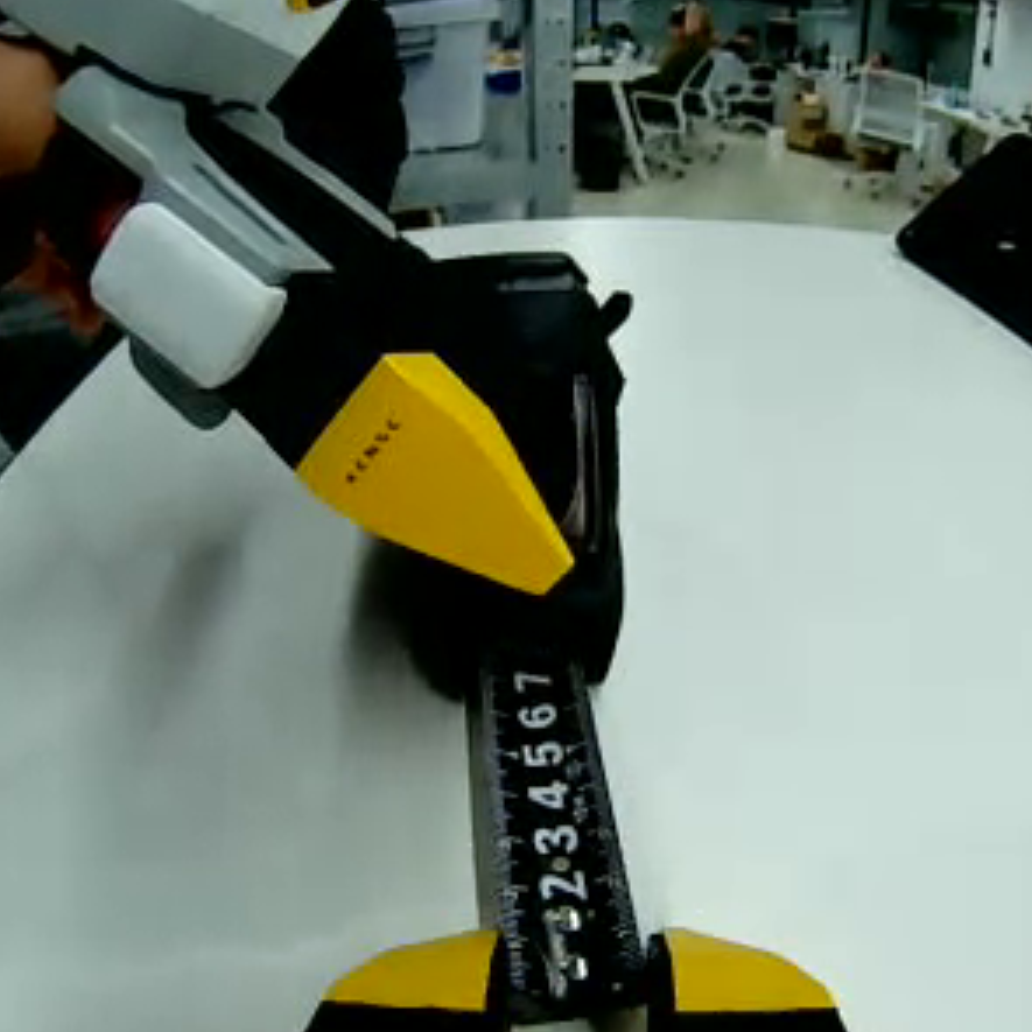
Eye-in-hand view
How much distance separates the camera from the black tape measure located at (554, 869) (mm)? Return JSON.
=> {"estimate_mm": 118}
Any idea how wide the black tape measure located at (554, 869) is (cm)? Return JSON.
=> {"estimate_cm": 2.3}
